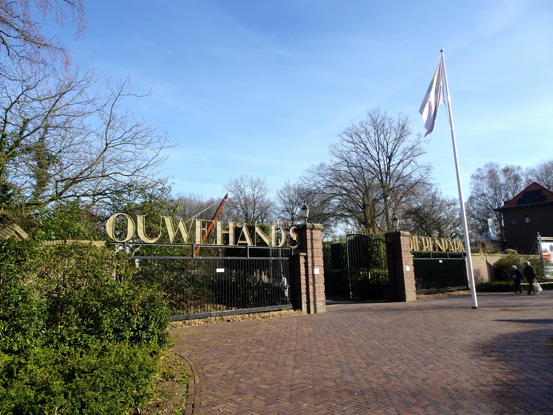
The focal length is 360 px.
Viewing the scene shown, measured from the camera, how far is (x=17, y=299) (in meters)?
5.35

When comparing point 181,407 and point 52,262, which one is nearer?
point 181,407

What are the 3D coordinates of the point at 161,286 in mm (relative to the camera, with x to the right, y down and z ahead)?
(-3076, 2121, 9766)

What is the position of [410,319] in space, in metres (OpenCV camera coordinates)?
(3.98, 3.32, 10.80)

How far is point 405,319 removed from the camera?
431 inches

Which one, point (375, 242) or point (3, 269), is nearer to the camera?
point (3, 269)

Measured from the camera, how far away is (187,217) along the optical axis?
41906 millimetres

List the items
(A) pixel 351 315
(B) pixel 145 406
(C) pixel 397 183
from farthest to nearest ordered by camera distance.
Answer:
(C) pixel 397 183 → (A) pixel 351 315 → (B) pixel 145 406

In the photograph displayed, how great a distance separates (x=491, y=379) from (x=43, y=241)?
7.52 meters

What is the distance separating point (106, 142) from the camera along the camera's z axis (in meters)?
11.5

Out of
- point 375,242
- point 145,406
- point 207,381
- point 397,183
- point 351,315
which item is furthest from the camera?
point 397,183

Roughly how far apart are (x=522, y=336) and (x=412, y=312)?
15.7ft

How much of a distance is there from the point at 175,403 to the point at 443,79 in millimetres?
14571

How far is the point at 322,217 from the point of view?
30.1 metres

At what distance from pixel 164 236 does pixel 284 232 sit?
4.07 meters

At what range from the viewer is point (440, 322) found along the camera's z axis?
395 inches

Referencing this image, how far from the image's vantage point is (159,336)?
6270 millimetres

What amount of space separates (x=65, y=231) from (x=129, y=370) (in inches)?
284

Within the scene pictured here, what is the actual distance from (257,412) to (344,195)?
87.6ft

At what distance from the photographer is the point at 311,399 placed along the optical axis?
455cm

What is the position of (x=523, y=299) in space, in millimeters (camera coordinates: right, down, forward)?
(10706, 3999, 15820)

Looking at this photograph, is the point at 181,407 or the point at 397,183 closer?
the point at 181,407

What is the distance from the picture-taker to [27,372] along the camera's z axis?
4.24 meters
